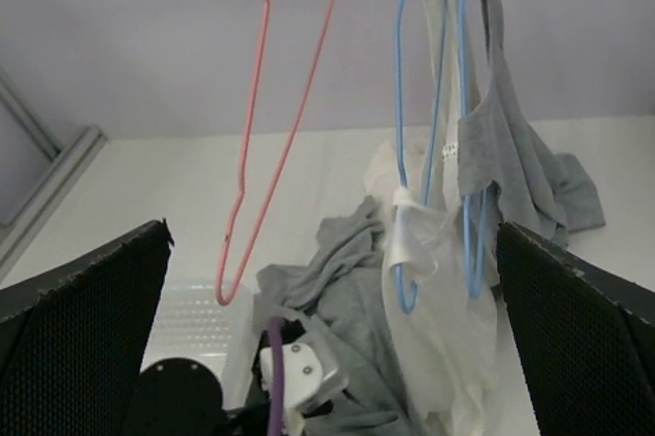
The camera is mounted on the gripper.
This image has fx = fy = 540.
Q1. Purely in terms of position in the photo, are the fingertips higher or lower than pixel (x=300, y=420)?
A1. Higher.

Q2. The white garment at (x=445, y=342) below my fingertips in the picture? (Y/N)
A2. Y.

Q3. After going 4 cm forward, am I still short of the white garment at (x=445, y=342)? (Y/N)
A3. Y.

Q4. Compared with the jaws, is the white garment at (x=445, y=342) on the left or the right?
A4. Right.

